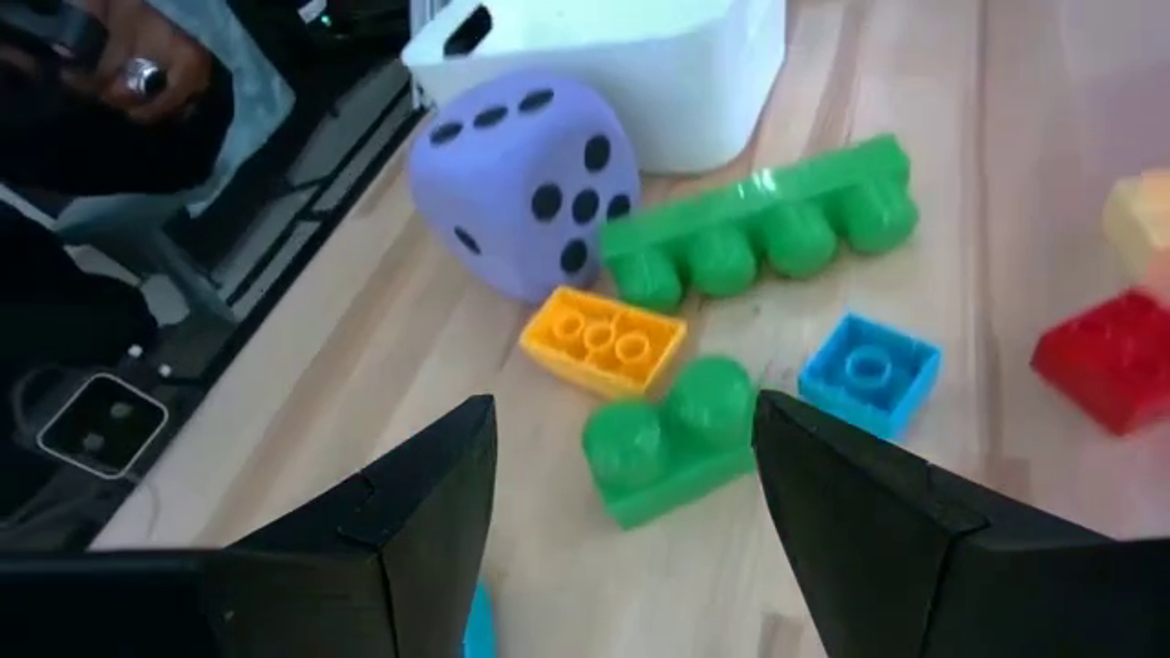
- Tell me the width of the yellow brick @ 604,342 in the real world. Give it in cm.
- ~3.7 cm.
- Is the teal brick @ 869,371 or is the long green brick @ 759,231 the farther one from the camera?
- The long green brick.
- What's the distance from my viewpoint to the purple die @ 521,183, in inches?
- ~9.3 in.
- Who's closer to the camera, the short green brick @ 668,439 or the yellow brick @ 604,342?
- The short green brick.
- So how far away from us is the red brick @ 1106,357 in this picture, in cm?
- ~16.9 cm.
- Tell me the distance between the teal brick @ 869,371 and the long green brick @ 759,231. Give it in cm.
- ~7.6 cm.
